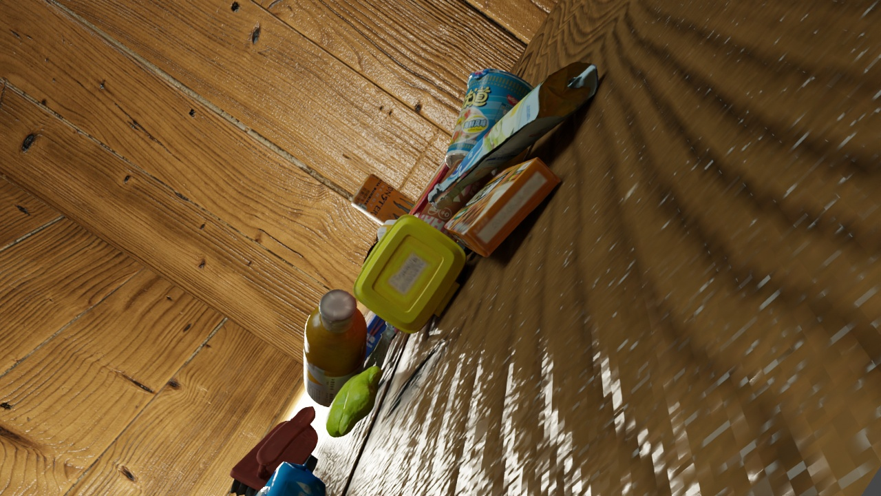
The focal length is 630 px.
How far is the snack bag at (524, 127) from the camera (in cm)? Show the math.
Opposite edges: (428, 201), (595, 65)
Real size ≈ 19.8 cm
Apparent size = √((595 - 428)² + (201 - 65)²) = 215 px
Depth = focal length · real size / apparent size = 630 · 19.8 / 215 = 58.0 cm
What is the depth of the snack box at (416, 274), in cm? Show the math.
Opposite edges: (439, 231), (382, 319)
Real size ≈ 9.6 cm
Apparent size = √((439 - 382)² + (319 - 231)²) = 105 px
Depth = focal length · real size / apparent size = 630 · 9.6 / 105 = 57.6 cm
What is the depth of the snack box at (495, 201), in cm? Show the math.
Opposite edges: (544, 162), (463, 243)
Real size ≈ 9.1 cm
Apparent size = √((544 - 463)² + (243 - 162)²) = 115 px
Depth = focal length · real size / apparent size = 630 · 9.1 / 115 = 49.9 cm
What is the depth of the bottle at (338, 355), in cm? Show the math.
Opposite edges: (336, 289), (328, 406)
Real size ≈ 12.9 cm
Apparent size = √((336 - 328)² + (406 - 289)²) = 117 px
Depth = focal length · real size / apparent size = 630 · 12.9 / 117 = 69.5 cm
